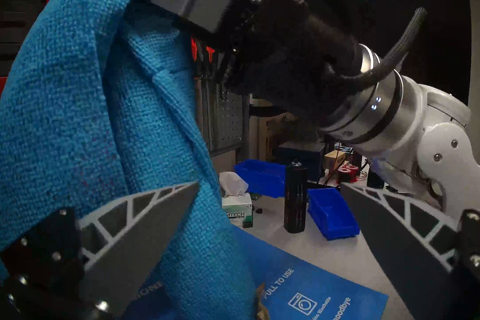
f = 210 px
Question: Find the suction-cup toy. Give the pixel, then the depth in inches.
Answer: I don't see the suction-cup toy anywhere in the frame.

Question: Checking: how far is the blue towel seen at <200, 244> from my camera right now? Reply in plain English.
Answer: The depth of the blue towel seen at <200, 244> is 4.2 in.

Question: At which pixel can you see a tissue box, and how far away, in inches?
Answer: <236, 208>, 24.9 in

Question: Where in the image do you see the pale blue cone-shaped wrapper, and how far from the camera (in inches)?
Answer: I'd need a view that shows the pale blue cone-shaped wrapper, and this one doesn't.

